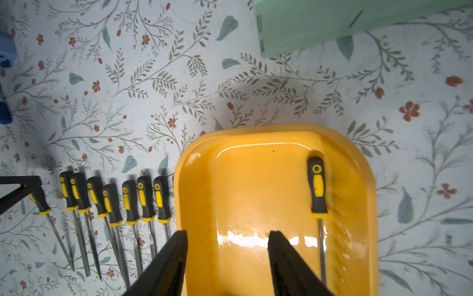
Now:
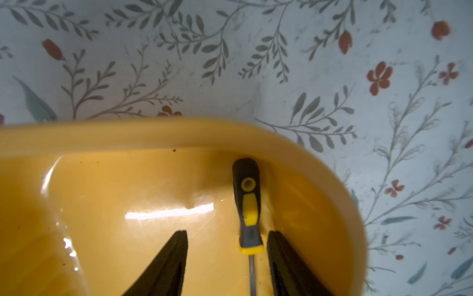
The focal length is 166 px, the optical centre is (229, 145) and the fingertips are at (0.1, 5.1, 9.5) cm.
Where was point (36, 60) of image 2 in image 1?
[223, 110]
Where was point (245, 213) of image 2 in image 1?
[315, 187]
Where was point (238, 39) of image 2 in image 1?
[313, 96]
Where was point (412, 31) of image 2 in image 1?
[429, 83]
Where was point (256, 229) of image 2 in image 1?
[323, 201]
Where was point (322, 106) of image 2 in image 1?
[368, 128]
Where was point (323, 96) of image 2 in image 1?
[367, 122]
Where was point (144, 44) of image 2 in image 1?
[267, 101]
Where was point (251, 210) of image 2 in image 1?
[319, 185]
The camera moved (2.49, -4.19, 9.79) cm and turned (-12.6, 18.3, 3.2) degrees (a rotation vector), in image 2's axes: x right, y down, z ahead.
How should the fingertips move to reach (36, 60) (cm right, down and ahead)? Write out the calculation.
In image 1: (223, 110)
Lens distortion: small
Corrected for the turn = (223, 110) rotated by (12.6, -18.3, -3.2) degrees = (161, 67)
Disparity in x = 161 − 36 = 125 px
Pixels from centre = 161 − 229 = -68 px
Depth = (focal length × move right − pixels from centre × move ahead) ÷ disparity = (166 × 2.49 − (-68) × 9.79) ÷ 125 = (413.34 − (-665.72)) ÷ 125 = 1079.06 ÷ 125 = 8.6 cm
Right of the camera ≈ -10.1 cm
Down from the camera ≈ -4.1 cm
From the fingertips = (right, down, depth) − fingertips = (-10.1, -4.1, 8.6) − (0.1, 5.1, 9.5) = (-10.2, -9.2, -0.9) cm
Between the fingers? no
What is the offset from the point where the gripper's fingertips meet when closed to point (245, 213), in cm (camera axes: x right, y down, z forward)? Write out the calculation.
In image 1: (315, 187)
Lens distortion: small
Corrected for the turn = (315, 187) rotated by (12.6, -18.3, -3.2) degrees = (255, 144)
Disparity in y = 144 − 213 = -69 px
Pixels from centre = 144 − 145 = -1 px
Depth = (focal length × move down − pixels from centre × move ahead) ÷ disparity = (166 × (-4.19) − (-1) × 9.79) ÷ (-69) = (-695.54 − (-9.79)) ÷ (-69) = -685.75 ÷ (-69) = 9.9 cm
Right of the camera ≈ 1.0 cm
Down from the camera ≈ 3.8 cm
From the fingertips = (right, down, depth) − fingertips = (1.0, 3.8, 9.9) − (0.1, 5.1, 9.5) = (0.9, -1.3, 0.4) cm
Between the fingers? maybe
